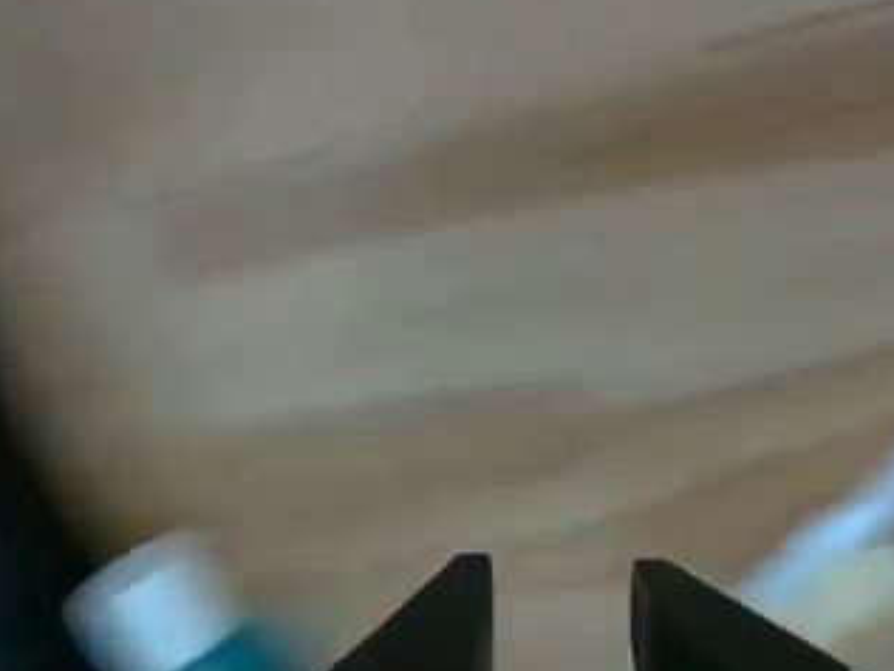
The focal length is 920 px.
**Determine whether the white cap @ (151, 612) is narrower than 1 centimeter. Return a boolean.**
false

